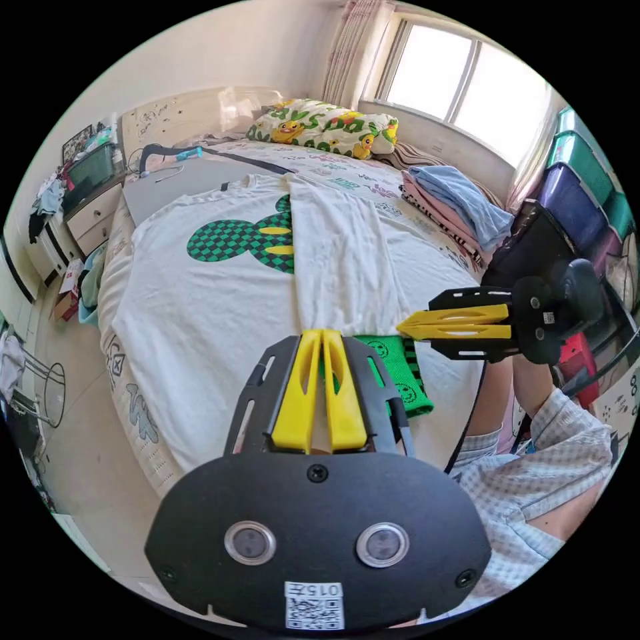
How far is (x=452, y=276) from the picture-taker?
1.303ft

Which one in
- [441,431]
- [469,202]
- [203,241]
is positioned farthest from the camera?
[469,202]

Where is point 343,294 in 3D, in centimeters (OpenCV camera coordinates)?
(3.3, -4.9, 28.7)

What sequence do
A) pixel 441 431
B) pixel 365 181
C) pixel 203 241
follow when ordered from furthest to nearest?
pixel 365 181
pixel 203 241
pixel 441 431

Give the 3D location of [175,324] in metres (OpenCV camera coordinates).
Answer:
(-0.206, -0.002, 0.216)

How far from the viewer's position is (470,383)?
0.814ft

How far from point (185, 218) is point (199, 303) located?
0.305 m

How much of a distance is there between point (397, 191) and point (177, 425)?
1.063 metres

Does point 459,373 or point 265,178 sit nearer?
point 459,373

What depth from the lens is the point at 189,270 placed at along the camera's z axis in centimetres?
26.6

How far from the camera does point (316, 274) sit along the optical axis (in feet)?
0.981

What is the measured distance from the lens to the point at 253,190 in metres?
0.452

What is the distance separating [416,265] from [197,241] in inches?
18.70

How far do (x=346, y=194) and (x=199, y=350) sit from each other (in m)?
0.574

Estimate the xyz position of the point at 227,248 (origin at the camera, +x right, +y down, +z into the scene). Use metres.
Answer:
(-0.175, -0.145, 0.306)

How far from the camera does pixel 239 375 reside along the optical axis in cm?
19.9

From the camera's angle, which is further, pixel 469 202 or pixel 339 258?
pixel 469 202

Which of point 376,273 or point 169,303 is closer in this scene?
point 169,303

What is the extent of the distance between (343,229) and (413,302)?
0.216 m

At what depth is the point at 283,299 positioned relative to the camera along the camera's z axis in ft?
0.868

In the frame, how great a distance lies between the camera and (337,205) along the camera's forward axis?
17.55 inches

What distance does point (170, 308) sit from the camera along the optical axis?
0.741 ft

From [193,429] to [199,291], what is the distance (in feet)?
0.645
